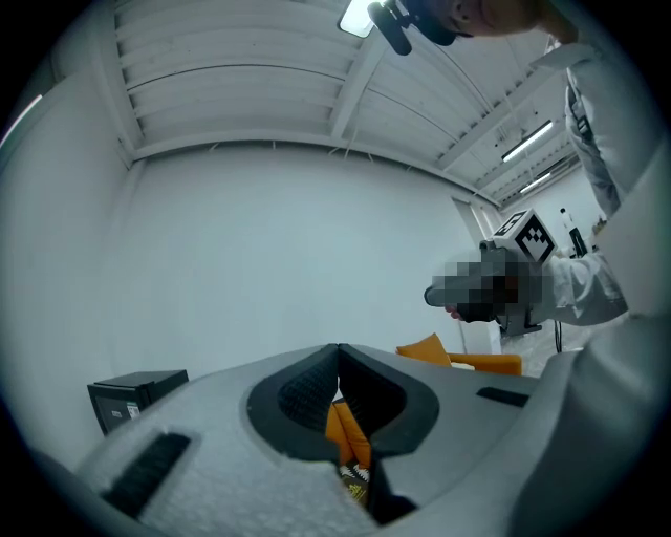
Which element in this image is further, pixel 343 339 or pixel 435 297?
pixel 343 339

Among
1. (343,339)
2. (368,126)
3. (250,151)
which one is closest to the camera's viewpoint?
(343,339)

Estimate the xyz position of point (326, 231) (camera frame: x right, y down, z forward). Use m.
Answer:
(-0.069, -0.264, 1.134)

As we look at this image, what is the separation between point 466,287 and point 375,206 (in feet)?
4.633

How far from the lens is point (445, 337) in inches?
47.25

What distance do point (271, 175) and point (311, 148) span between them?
2.048 feet

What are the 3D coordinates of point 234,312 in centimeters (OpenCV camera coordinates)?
(-56.1, 24.7, 76.8)

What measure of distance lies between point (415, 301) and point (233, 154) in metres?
2.011

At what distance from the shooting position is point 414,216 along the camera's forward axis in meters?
1.596

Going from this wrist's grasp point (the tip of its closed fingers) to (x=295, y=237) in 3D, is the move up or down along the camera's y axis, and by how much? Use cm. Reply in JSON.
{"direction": "up", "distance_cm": 25.4}

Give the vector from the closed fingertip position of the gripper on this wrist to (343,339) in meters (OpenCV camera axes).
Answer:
(0.037, 0.392, 0.817)

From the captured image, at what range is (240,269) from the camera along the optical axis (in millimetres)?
851

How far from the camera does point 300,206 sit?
112.7 centimetres

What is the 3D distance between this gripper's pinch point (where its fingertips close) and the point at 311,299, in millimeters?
863

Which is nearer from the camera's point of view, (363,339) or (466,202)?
(363,339)

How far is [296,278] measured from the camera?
3.128 ft

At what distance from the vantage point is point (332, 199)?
4.122ft

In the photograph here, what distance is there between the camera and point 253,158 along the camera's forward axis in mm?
1114

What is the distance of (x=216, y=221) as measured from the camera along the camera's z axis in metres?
0.868

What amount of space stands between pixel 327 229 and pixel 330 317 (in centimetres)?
62.3

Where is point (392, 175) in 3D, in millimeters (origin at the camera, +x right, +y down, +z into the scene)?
(697, -1133, 1729)

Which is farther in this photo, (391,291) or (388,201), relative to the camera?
(388,201)

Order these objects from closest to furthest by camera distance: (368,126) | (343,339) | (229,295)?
(229,295)
(343,339)
(368,126)

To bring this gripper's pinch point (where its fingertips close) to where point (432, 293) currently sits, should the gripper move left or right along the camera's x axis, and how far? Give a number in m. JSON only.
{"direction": "right", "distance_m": 0.122}

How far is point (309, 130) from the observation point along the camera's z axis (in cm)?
119.4

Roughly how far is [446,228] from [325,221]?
1682 millimetres

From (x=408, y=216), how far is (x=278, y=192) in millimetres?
1288
